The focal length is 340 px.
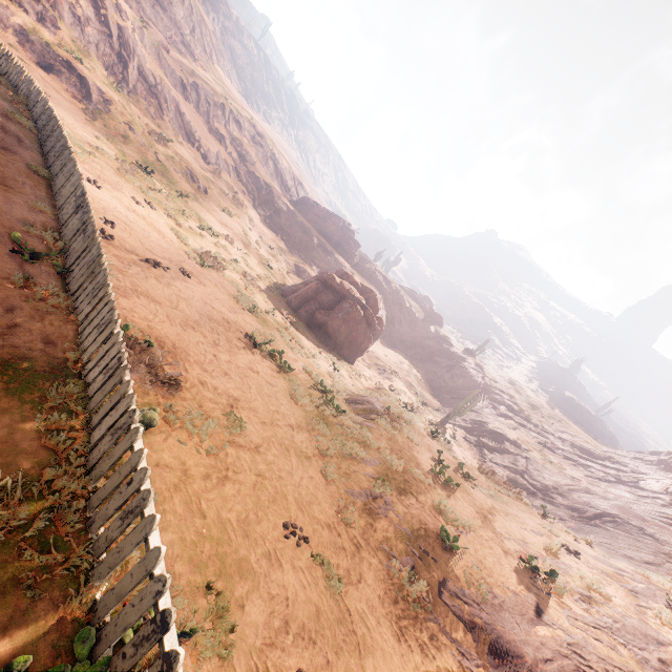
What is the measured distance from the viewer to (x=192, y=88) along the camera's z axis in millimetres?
40688

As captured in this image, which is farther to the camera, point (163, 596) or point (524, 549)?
point (524, 549)

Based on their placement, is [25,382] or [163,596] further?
[25,382]

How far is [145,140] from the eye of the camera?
78.8 ft

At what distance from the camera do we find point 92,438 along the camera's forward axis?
3916 mm

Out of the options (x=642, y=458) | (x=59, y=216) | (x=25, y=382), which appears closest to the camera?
(x=25, y=382)

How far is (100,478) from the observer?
3578 millimetres

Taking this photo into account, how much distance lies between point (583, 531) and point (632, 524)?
5503mm

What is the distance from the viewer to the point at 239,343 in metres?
10.2

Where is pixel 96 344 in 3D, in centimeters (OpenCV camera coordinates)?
(-344, 13, 481)

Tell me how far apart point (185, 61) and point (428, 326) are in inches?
2091

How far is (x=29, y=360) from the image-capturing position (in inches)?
168

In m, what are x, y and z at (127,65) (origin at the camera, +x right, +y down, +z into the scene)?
(-17.77, -23.05, 28.64)

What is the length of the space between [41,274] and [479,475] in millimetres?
16237

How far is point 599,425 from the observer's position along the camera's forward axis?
6556cm

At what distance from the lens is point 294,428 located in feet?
28.3

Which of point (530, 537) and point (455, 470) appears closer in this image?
point (530, 537)

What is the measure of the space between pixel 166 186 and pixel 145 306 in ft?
62.0

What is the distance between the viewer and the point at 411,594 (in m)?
6.40

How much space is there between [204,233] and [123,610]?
2050 centimetres

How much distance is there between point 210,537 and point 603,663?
8239 mm

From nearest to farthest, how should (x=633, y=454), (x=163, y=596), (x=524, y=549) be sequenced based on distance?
(x=163, y=596) < (x=524, y=549) < (x=633, y=454)

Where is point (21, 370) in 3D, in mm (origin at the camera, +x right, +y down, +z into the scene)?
(-3824, 415, 4086)
